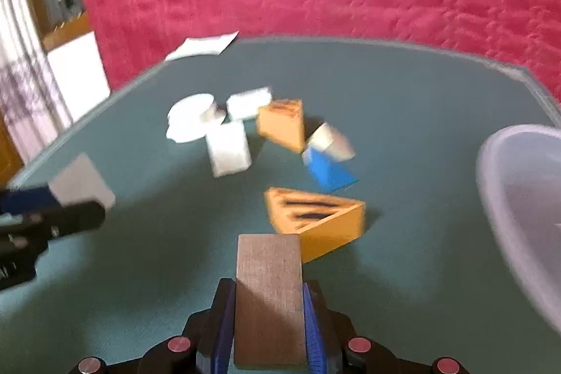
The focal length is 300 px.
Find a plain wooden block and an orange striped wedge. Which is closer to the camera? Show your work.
Plain wooden block: pixel (269, 264), depth: about 12.6 cm
Orange striped wedge: pixel (315, 216), depth: about 16.4 cm
Depths: 12.6 < 16.4
Answer: plain wooden block
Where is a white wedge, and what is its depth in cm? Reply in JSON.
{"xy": [82, 179], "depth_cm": 15.6}
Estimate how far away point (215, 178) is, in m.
0.245
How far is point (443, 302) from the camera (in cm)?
13.9
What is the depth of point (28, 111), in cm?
153.7
